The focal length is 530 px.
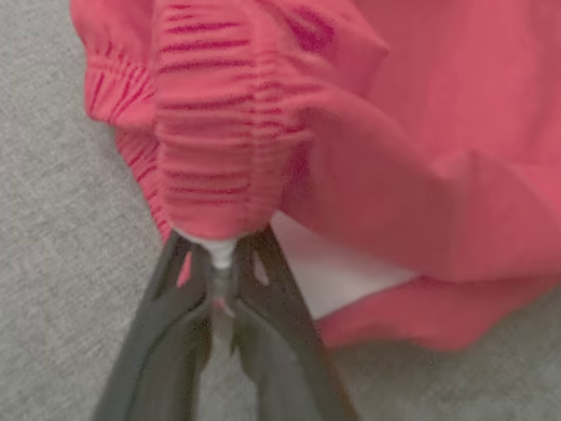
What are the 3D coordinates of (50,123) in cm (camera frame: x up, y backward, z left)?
(2.6, -15.0, 6.9)

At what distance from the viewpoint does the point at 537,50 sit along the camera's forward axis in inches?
6.72

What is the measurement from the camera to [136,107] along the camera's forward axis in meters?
0.128

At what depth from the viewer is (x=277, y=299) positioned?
0.083 meters

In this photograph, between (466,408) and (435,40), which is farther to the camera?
(435,40)

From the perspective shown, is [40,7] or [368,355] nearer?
[368,355]

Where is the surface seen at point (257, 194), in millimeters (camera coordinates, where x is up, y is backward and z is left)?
(3, -86, 4)

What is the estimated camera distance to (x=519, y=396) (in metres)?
0.126

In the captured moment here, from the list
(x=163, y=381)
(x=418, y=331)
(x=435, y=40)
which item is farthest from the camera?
(x=435, y=40)

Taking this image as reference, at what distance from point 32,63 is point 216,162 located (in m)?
0.119

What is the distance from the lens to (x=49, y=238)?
0.128m

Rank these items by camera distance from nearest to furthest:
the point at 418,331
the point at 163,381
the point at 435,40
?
the point at 163,381, the point at 418,331, the point at 435,40

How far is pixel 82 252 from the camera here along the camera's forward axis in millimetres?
127

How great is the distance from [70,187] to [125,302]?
1.50 inches

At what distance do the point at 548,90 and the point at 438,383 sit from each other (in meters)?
0.098

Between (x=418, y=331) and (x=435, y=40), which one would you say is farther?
(x=435, y=40)

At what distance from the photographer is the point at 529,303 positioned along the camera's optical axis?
14.0 centimetres

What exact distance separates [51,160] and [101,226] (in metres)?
0.028

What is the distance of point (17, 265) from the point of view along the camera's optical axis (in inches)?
4.81

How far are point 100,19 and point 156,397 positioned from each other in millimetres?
101

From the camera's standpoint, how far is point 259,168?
8.4cm

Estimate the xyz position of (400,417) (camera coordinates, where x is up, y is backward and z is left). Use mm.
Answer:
(-44, -118, -25)

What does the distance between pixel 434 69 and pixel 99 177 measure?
10.6 cm
